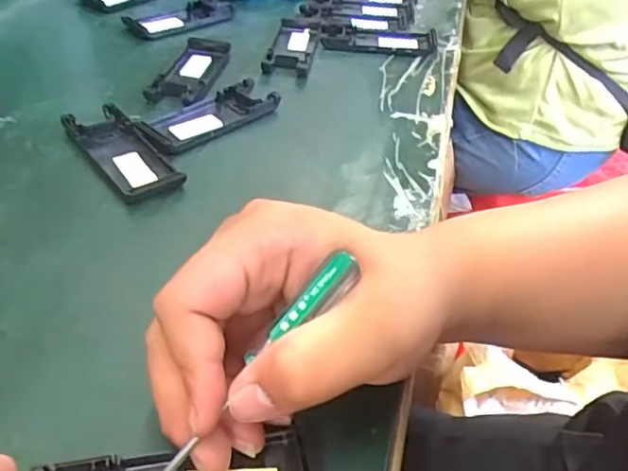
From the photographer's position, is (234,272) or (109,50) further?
(109,50)

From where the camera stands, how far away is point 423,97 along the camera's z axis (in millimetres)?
483

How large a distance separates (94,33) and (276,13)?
17.5 centimetres

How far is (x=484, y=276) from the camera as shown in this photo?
0.260 meters

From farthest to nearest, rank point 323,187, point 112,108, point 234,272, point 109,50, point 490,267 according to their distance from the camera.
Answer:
point 109,50 > point 112,108 > point 323,187 > point 490,267 > point 234,272

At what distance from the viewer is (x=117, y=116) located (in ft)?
1.373

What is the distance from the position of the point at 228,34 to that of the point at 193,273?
1.321 feet

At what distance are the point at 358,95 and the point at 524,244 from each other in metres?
0.251

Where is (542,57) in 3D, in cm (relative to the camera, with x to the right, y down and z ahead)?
(28.8, -22.5, 76.8)

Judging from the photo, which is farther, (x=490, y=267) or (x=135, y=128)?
(x=135, y=128)

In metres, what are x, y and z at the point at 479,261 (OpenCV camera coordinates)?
(0.070, 0.011, 0.260)

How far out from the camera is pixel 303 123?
1.487 feet

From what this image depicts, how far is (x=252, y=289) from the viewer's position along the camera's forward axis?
0.219 meters

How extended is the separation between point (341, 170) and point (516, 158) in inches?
20.20

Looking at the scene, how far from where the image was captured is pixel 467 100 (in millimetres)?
834

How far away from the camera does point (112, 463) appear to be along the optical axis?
0.232 meters

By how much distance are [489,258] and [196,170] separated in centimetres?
20.1

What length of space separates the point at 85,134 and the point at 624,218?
325mm

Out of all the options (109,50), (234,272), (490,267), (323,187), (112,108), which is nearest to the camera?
(234,272)

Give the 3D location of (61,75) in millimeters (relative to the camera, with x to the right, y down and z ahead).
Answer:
(-203, -129, 491)

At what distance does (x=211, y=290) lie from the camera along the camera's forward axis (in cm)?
21.0

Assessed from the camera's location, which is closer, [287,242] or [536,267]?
[287,242]

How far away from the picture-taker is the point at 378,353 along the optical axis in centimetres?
20.4
